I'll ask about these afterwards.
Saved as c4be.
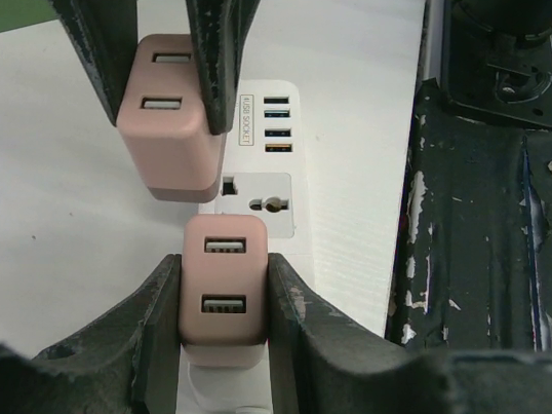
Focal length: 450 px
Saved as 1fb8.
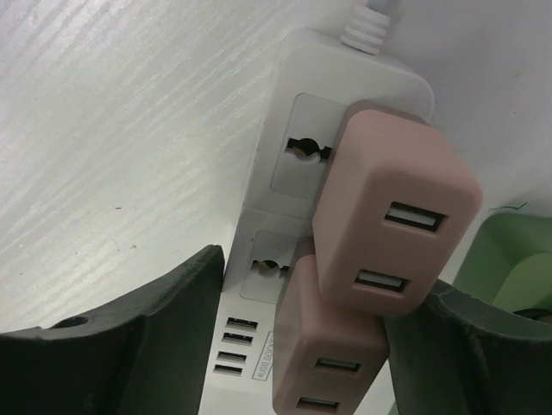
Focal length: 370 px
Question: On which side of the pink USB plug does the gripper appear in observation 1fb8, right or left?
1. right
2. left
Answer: 2

